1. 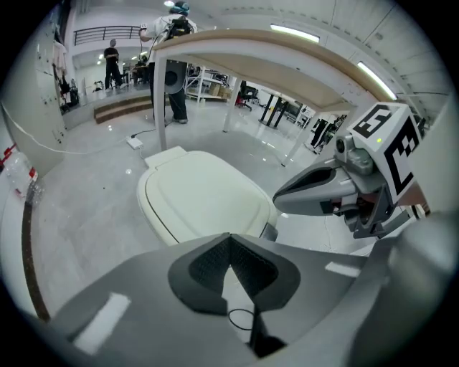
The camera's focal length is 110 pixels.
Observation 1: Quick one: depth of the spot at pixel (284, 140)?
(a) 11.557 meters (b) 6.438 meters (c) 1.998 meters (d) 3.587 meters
c
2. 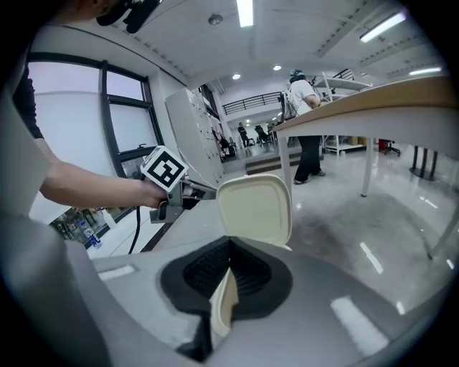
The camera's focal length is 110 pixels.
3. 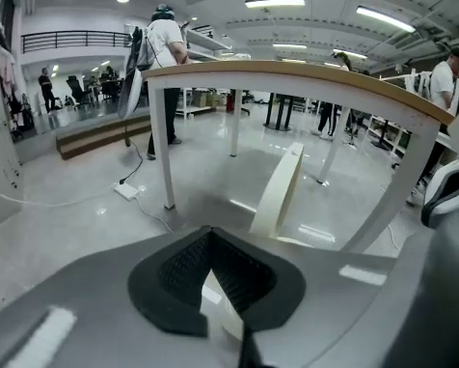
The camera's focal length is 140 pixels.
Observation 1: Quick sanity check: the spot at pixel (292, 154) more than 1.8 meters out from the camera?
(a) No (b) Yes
a
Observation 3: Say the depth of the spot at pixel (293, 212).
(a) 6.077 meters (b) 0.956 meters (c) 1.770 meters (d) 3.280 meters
b
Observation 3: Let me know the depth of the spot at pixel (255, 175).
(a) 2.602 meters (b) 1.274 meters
b
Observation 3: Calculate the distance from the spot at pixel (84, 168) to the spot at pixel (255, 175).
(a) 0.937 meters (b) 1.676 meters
b
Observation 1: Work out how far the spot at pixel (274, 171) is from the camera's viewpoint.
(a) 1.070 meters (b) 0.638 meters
a
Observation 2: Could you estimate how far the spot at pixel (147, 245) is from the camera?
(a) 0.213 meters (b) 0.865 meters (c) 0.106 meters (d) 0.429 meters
b
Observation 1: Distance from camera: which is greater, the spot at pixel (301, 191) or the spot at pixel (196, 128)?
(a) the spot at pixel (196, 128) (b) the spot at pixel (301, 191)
a
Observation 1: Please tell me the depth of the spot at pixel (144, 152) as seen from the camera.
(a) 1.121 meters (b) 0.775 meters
b
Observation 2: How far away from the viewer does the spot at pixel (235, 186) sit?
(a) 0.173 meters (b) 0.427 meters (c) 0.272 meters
c
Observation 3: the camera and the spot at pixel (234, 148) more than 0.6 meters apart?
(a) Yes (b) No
a
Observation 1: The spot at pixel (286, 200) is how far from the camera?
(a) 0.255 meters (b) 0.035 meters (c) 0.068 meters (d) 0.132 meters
d
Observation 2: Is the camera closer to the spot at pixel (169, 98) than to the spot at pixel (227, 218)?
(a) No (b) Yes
a
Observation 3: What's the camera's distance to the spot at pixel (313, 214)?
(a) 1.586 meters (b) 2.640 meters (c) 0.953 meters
c
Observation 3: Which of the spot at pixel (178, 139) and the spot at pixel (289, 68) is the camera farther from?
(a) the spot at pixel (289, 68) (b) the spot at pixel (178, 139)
b
